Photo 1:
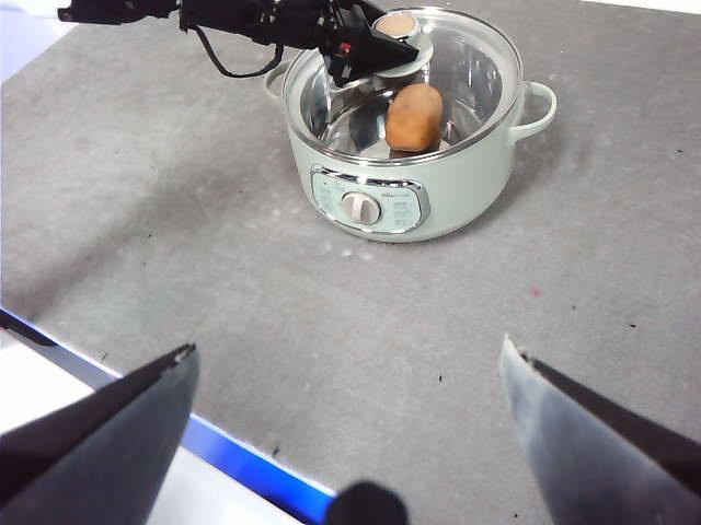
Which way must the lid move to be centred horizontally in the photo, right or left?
Left.
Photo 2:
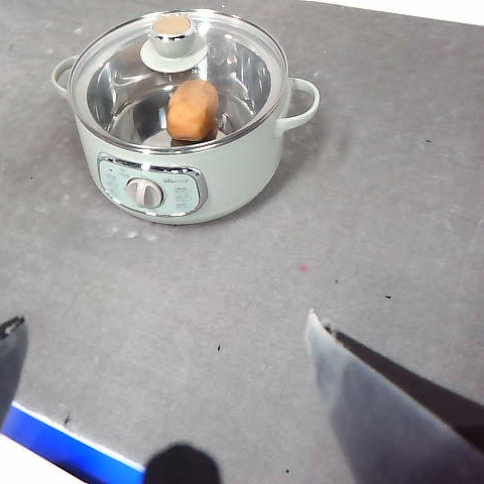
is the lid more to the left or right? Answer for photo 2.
Left.
